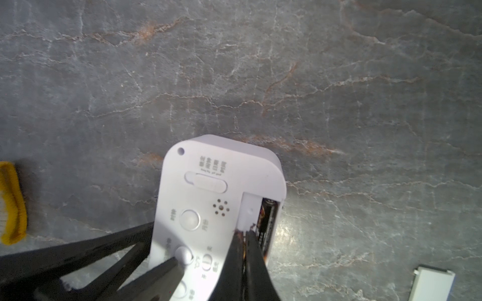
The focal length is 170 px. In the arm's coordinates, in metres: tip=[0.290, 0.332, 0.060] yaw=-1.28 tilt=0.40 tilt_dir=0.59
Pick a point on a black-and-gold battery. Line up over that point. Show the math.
Black-and-gold battery: at (267, 221)
Spot straight below the gripper: (250, 204)
Error right in the image ≈ 0.014 m
Error up in the image ≈ 0.011 m (measured parallel to the ground, though from here the point appears below the landing spot)
Image right, in the arm's axes = (cos(yaw), sin(yaw)) = (cos(-1.28), sin(-1.28)) = (0.287, -0.958)
Image up, in the arm's axes = (-sin(yaw), cos(yaw)) = (0.958, 0.287)
Move = error right × image right + error up × image up = 0.014 × (0.287, -0.958) + 0.011 × (0.958, 0.287) = (0.015, -0.010) m
New position = tip + move = (0.290, 0.332) + (0.015, -0.010) = (0.305, 0.322) m
Length of the move = √(0.015² + (-0.010)²) = 0.018 m
Lined up before the move (within 0.02 m)? 0.018 < 0.02, so yes
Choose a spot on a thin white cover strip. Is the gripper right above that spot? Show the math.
Thin white cover strip: at (432, 283)
Spot straight below the gripper: (250, 204)
Error right in the image ≈ 0.144 m
Error up in the image ≈ -0.052 m
Image right, in the arm's axes = (cos(yaw), sin(yaw)) = (cos(-1.28), sin(-1.28)) = (0.287, -0.958)
Image up, in the arm's axes = (-sin(yaw), cos(yaw)) = (0.958, 0.287)
Move = error right × image right + error up × image up = 0.144 × (0.287, -0.958) + (-0.052) × (0.958, 0.287) = (-0.008, -0.153) m
New position = tip + move = (0.290, 0.332) + (-0.008, -0.153) = (0.282, 0.179) m
Length of the move = √((-0.008)² + (-0.153)²) = 0.153 m
Lined up (within 0.02 m)? 0.153 ≥ 0.02, so no
